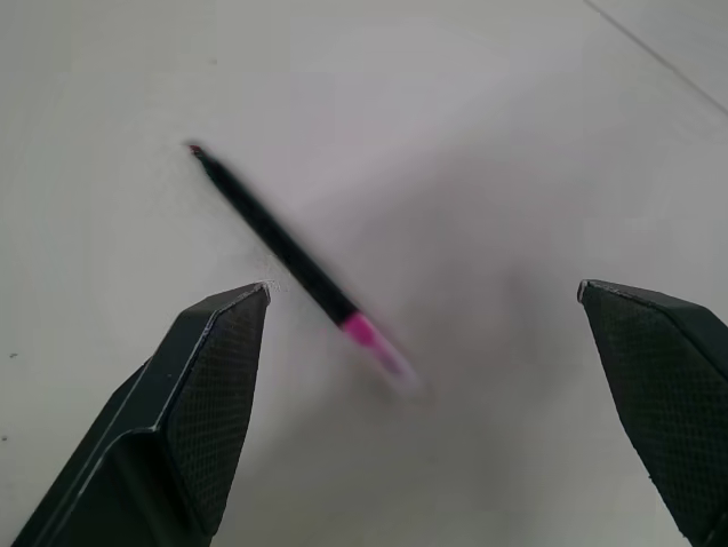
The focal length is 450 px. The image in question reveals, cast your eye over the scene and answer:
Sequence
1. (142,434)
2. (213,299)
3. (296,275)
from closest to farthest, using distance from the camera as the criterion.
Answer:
(142,434)
(213,299)
(296,275)

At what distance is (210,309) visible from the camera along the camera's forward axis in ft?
0.254

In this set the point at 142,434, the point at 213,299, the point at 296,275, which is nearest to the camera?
the point at 142,434

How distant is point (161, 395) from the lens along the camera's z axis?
60 mm

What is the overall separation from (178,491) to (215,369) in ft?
0.060

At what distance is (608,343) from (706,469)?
31mm

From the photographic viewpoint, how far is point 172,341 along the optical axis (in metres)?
0.069

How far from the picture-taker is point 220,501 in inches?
2.86

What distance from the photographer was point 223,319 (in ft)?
0.252

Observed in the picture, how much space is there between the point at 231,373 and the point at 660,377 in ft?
0.240

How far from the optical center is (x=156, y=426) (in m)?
0.057

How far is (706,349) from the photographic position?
0.067 meters

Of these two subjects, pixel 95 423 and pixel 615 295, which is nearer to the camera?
pixel 95 423

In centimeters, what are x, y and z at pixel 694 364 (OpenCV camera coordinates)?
(4.9, 1.4, 6.8)

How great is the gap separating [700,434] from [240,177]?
16.1cm

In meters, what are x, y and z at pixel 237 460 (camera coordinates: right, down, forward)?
(-0.023, 0.034, 0.081)

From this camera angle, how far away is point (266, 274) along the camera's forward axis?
0.162m

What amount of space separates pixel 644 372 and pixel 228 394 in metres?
0.074

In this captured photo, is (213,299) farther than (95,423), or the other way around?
(213,299)

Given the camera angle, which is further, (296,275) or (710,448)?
(296,275)

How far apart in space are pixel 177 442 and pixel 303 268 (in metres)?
0.097

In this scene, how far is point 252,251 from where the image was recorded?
0.544 ft

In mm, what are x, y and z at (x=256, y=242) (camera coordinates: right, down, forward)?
(-40, -12, 168)
